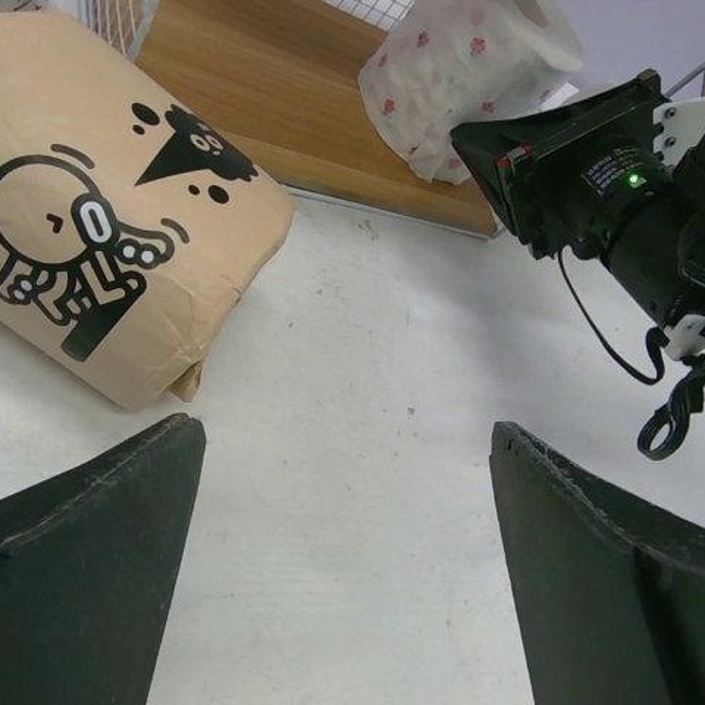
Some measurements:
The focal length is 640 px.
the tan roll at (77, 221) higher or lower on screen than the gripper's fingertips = higher
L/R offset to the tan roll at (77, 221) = left: 3.3 inches
